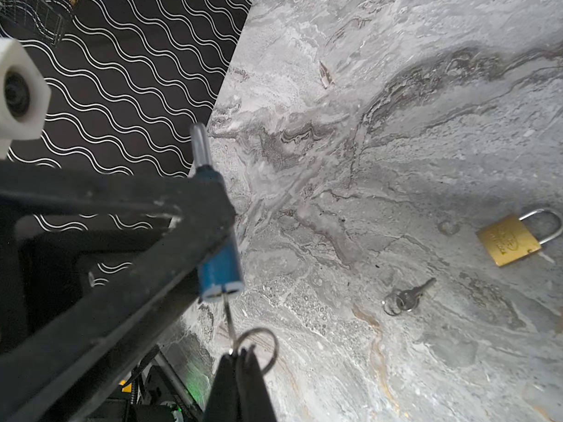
The fingertips would draw even with the brass padlock at pixel (510, 242) after a forward move of 9.4 centimeters.
From the hand's current position, the brass padlock at pixel (510, 242) is to the right.
